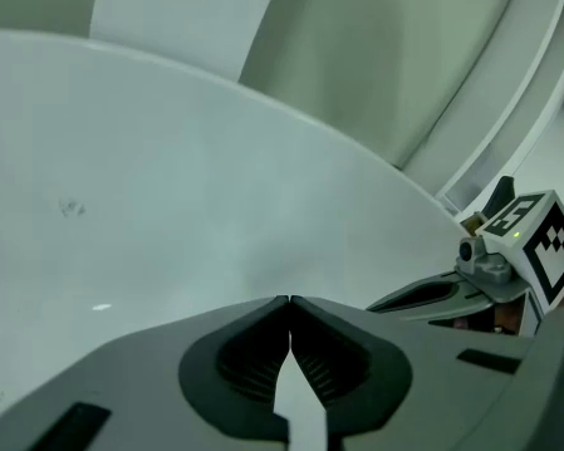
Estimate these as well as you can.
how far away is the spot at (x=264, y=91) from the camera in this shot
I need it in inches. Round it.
14
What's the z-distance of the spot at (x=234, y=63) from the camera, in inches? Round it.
7
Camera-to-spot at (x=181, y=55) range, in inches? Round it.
6
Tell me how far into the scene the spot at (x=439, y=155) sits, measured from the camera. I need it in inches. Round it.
24
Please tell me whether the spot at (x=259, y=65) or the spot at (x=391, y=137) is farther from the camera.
spot at (x=391, y=137)
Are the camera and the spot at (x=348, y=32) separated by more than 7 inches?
yes
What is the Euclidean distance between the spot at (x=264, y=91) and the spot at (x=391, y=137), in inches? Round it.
19
